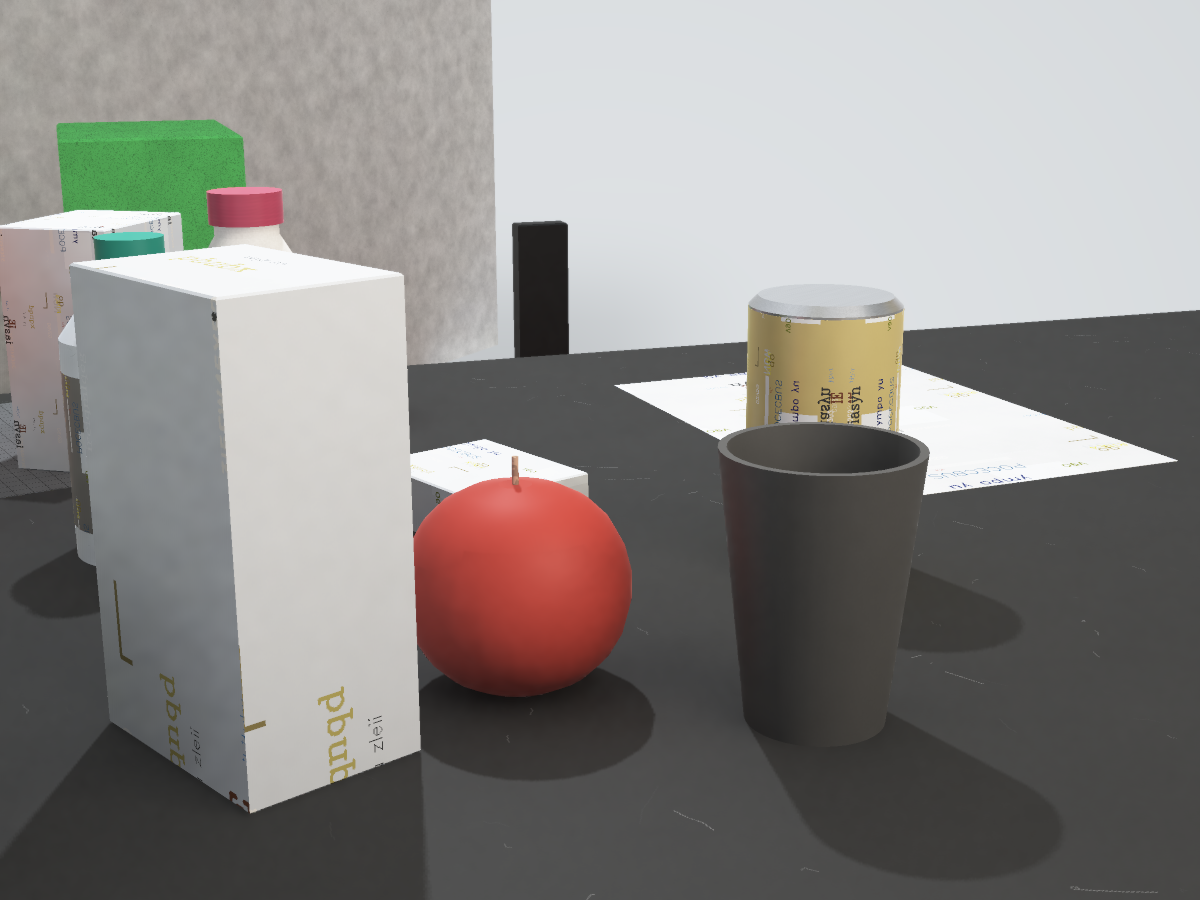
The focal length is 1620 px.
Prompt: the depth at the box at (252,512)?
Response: 18.8 inches

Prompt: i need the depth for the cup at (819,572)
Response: 20.4 inches

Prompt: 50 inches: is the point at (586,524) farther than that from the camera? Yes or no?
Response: no

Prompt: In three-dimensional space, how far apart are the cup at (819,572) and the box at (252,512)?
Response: 7.1 inches

